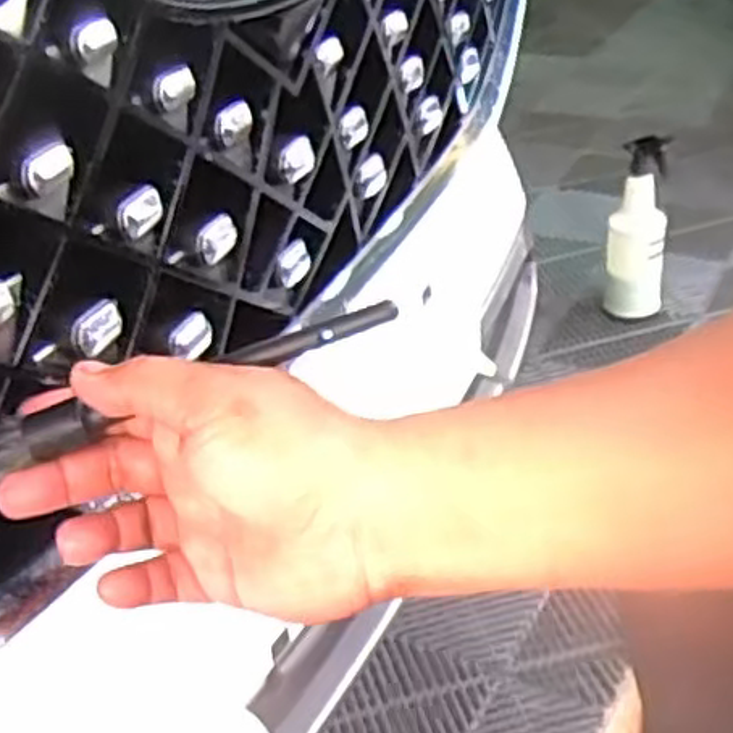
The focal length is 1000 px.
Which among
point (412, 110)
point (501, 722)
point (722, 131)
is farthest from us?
point (722, 131)

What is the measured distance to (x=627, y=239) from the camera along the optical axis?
1.69 m

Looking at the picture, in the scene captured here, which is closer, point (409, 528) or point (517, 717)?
point (409, 528)

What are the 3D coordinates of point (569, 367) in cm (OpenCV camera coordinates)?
(32.4, 0.3, 163.6)

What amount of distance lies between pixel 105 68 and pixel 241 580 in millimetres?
206

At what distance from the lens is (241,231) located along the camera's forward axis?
1.683 ft

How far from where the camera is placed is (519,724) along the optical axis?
1.05m

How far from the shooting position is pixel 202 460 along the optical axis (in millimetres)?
357

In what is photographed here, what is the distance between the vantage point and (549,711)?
3.470 ft

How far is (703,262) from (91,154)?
1.69m

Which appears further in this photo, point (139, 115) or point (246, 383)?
point (139, 115)

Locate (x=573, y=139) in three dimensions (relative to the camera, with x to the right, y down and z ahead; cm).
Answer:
(47.9, -52.1, 241.7)

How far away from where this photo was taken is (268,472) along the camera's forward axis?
1.143ft

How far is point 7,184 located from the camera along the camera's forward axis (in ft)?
1.22

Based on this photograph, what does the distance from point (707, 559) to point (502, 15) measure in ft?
2.02

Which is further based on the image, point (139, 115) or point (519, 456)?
point (139, 115)

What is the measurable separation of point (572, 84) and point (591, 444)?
2.57 m

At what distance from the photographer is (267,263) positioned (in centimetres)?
55.6

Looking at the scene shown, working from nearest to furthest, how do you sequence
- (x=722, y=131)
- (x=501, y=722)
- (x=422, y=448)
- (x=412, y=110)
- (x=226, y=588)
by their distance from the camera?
(x=422, y=448) → (x=226, y=588) → (x=412, y=110) → (x=501, y=722) → (x=722, y=131)

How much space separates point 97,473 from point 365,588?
128 millimetres

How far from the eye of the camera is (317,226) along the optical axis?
595 mm

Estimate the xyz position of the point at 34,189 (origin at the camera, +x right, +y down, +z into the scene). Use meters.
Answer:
(-0.124, -0.066, 0.377)

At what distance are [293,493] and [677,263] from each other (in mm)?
1689
